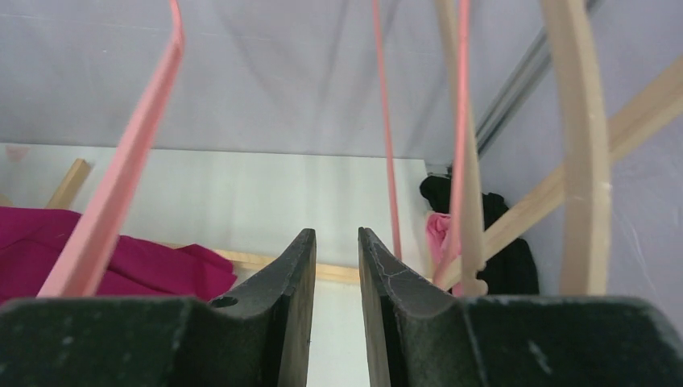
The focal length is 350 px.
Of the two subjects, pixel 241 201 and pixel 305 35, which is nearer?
pixel 305 35

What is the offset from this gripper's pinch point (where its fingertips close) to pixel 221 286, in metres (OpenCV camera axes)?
(-0.160, 0.109, 0.325)

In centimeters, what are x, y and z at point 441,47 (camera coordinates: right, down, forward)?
(13.3, -19.2, 45.4)

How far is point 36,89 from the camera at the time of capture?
0.503 meters

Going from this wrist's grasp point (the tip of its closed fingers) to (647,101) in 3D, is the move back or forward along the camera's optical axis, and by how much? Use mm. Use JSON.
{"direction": "forward", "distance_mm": 66}

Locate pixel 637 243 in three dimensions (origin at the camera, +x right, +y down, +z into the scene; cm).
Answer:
(30.7, 5.0, 35.6)

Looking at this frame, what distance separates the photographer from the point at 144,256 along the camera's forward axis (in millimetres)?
428

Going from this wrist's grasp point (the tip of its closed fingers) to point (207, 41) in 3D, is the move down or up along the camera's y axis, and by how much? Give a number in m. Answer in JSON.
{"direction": "up", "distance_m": 0.218}

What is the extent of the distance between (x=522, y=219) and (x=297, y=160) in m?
0.423

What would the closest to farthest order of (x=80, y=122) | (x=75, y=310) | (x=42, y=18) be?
(x=75, y=310)
(x=42, y=18)
(x=80, y=122)

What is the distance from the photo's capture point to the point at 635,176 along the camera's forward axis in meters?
0.359

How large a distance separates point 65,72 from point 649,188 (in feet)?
2.386

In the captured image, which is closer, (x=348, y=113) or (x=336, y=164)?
(x=348, y=113)

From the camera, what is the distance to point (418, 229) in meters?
0.607

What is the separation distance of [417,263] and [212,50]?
0.442 m

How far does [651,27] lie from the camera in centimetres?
35.0

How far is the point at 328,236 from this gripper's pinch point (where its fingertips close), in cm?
43.2

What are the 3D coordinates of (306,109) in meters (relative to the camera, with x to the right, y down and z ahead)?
(-0.054, -0.139, 0.565)

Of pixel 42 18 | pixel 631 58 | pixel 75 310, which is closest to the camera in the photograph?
pixel 75 310

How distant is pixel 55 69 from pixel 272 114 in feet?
0.986

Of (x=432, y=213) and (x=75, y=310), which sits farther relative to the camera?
(x=432, y=213)

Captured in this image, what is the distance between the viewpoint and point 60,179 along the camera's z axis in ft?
1.856

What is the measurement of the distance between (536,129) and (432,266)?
258 millimetres

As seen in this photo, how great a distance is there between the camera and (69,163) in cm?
58.3

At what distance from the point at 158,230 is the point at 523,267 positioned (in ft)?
1.791

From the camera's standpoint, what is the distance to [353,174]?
0.651 metres

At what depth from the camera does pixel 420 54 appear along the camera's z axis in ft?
1.600
